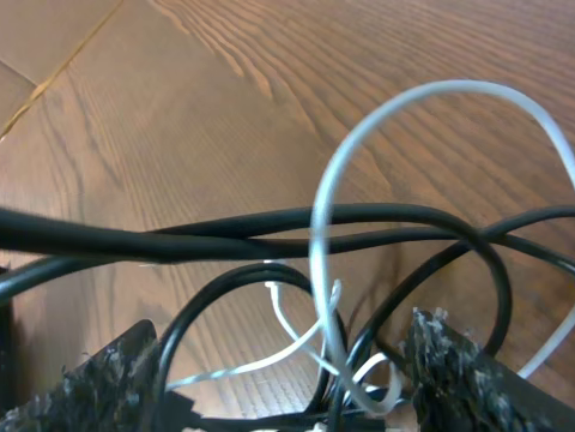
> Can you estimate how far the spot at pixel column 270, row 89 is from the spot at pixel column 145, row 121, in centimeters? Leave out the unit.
18
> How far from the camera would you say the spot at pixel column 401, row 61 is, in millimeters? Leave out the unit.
307
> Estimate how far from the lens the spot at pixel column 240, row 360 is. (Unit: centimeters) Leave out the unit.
27
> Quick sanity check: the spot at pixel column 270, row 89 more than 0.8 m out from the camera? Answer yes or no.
No
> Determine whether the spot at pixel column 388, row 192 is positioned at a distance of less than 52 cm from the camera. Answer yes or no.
Yes
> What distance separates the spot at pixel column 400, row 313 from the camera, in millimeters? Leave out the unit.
229
